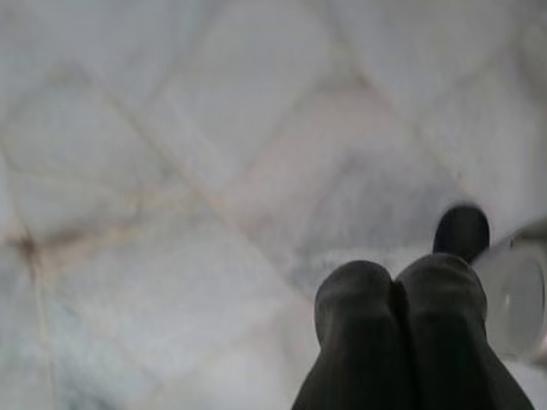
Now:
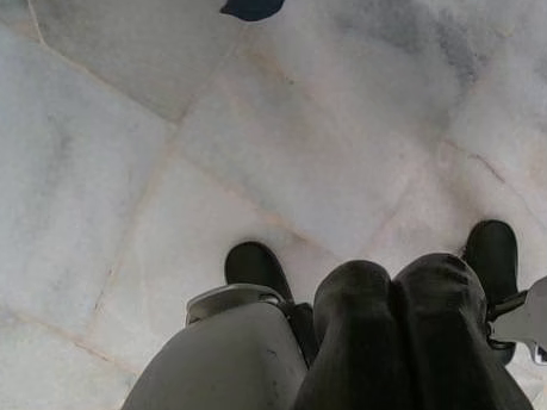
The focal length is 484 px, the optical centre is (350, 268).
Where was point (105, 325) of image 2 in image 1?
[164, 111]
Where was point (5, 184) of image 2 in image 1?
out of view
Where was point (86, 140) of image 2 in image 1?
out of view
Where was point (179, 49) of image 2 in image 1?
out of view
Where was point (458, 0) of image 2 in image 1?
out of view
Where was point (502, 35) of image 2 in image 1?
out of view
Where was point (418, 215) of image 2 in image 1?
[489, 91]
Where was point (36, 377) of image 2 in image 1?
[90, 141]
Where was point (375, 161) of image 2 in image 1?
[462, 25]
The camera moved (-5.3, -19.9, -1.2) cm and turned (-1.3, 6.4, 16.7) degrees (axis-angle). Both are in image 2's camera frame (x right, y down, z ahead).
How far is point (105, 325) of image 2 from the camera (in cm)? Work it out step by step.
In image 1: (164, 111)
Lens distortion: small
With the camera's turn undone = (164, 111) rotated by (1.3, -6.4, -16.7) degrees = (56, 162)
Shift in y = 162 - 325 = -163 px
Pixels from centre = 162 - 268 = -106 px
Depth = (focal length × move down - pixels from centre × move ahead) / shift = (484 × (-19.9) - (-106) × (-1.2)) / (-163) = (-9631.6 - 127.2) / (-163) = -9758.8 / (-163) = 59.9 cm
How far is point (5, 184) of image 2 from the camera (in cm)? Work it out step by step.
In image 1: out of view, so can't triangulate
Depth by eye ≈ 55.4 cm
